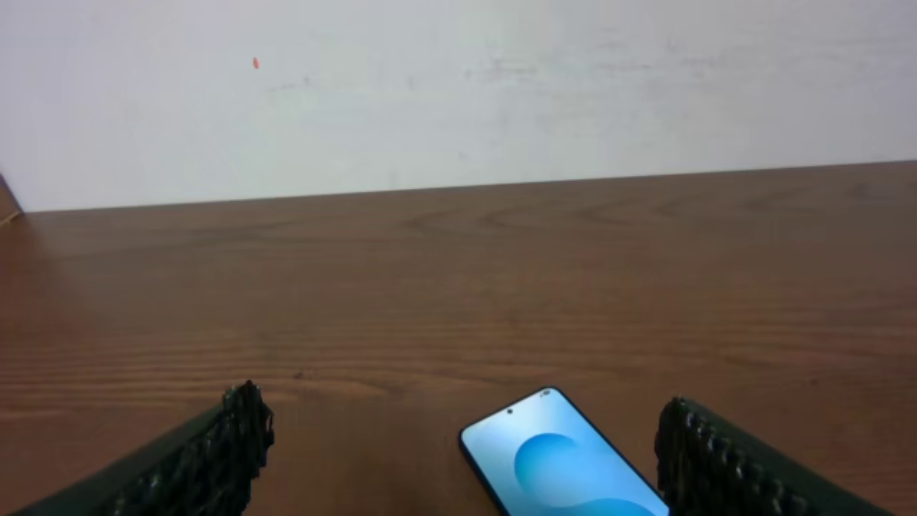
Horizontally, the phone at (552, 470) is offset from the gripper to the right.
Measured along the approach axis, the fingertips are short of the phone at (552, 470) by 0.11 m.
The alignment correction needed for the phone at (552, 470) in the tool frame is 0.05 m to the right and 0.14 m down.
